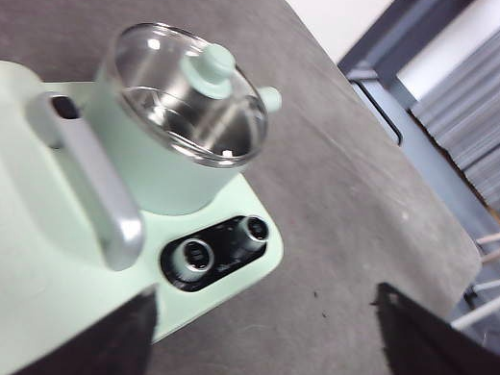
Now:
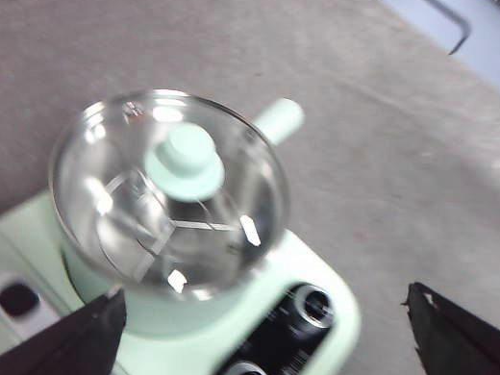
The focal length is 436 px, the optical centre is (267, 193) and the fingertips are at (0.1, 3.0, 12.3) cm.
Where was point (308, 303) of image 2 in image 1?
[251, 225]
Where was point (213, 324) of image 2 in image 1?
[178, 214]
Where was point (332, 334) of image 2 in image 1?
[261, 256]
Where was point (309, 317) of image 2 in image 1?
[250, 234]
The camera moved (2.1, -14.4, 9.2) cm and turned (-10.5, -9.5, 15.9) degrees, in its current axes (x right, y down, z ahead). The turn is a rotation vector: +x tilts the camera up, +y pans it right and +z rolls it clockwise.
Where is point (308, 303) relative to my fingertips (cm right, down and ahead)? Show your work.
Match in image 1: (251, 225)
Lens distortion: small
Without the rotation = (251, 225) rotated by (10.5, 9.5, -15.9) degrees = (321, 139)
Disparity in y = 139 - 303 = -164 px
Pixels from centre = 139 - 193 = -54 px
Depth = (focal length * move down - pixels from centre * move ahead) / disparity = (436 * (-14.4) - (-54) * 9.2) / (-164) = (-6278.4 - (-496.8)) / (-164) = -5781.6 / (-164) = 35.3 cm
Right of the camera = (x - centre x) * depth / focal length = (308 - 267) * 35.3 / 436 = 3.3 cm
Down from the camera = (y - centre y) * depth / focal length = (303 - 193) * 35.3 / 436 = 8.9 cm
Offset = (right, down, depth) - fingertips = (3.3, 8.9, 35.3) - (0.1, 3.0, 12.3) = (3.2, 5.9, 23.0) cm
Between the fingers? no
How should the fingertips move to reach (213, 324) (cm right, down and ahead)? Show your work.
Match in image 1: (178, 214)
Lens distortion: small
Without the rotation = (178, 214) rotated by (10.5, 9.5, -15.9) degrees = (249, 148)
Disparity in y = 148 - 324 = -176 px
Pixels from centre = 148 - 193 = -45 px
Depth = (focal length * move down - pixels from centre * move ahead) / disparity = (436 * (-14.4) - (-45) * 9.2) / (-176) = (-6278.4 - (-414)) / (-176) = -5864.4 / (-176) = 33.3 cm
Right of the camera = (x - centre x) * depth / focal length = (213 - 267) * 33.3 / 436 = -4.1 cm
Down from the camera = (y - centre y) * depth / focal length = (324 - 193) * 33.3 / 436 = 10.0 cm
Offset = (right, down, depth) - fingertips = (-4.1, 10.0, 33.3) - (0.1, 3.0, 12.3) = (-4.2, 7.0, 21.0) cm
Between the fingers? no
